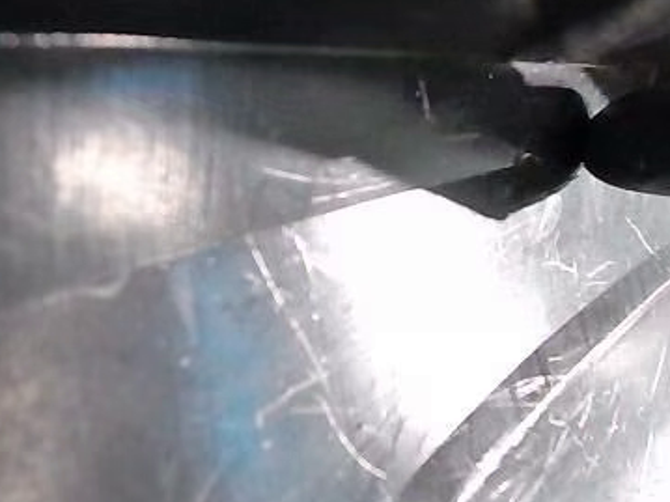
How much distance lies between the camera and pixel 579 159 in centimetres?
10.6

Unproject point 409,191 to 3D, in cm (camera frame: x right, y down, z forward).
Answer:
(1.2, -0.9, 8.9)

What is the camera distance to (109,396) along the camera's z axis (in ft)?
0.267

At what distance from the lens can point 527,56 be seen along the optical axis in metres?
0.099

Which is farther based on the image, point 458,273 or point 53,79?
point 458,273

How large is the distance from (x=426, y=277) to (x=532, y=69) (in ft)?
0.152

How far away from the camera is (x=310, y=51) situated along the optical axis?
0.083 metres

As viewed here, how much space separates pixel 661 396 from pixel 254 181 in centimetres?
9.5

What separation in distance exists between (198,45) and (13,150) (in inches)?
0.98

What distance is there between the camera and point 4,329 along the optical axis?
110mm

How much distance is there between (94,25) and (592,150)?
0.277ft

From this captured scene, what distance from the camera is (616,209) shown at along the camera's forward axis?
114mm

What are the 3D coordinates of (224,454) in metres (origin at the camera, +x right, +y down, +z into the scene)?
(-0.013, 0.025, 0.075)

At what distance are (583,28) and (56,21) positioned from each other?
8.0cm

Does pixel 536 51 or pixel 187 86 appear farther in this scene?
pixel 536 51

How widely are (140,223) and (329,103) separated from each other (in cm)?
3.3

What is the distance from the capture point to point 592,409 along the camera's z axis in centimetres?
10.2

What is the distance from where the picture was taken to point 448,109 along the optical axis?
93 millimetres

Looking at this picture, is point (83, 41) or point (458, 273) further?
point (458, 273)

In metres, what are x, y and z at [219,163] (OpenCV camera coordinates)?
(-0.015, -0.012, 0.077)

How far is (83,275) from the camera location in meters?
0.094
